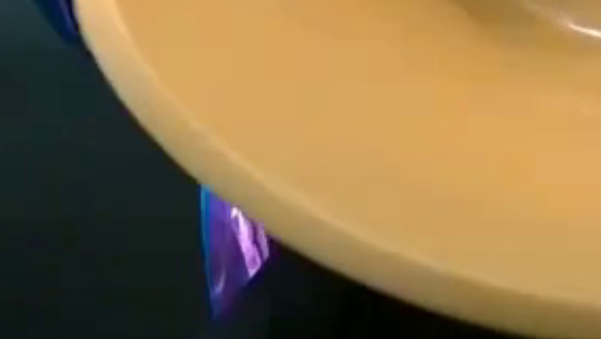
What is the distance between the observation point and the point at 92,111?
5.84 inches

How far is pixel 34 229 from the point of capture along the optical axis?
0.161 m

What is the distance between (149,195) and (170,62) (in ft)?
0.340

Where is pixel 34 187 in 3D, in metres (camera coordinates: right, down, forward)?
(-0.061, 0.004, 0.159)

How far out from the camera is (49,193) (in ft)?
0.514

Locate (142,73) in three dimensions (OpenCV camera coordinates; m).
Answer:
(-0.010, -0.006, 0.044)

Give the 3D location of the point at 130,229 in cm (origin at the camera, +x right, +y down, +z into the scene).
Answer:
(-3.7, 1.3, 14.9)

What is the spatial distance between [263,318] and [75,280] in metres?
0.101

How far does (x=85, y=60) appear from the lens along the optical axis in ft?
0.482

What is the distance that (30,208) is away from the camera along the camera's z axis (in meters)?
0.160

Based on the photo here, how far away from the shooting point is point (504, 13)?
10.0cm

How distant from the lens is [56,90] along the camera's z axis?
0.498ft

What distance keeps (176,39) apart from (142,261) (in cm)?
10.9

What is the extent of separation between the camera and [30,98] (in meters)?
0.155

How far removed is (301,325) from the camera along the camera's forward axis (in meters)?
0.068
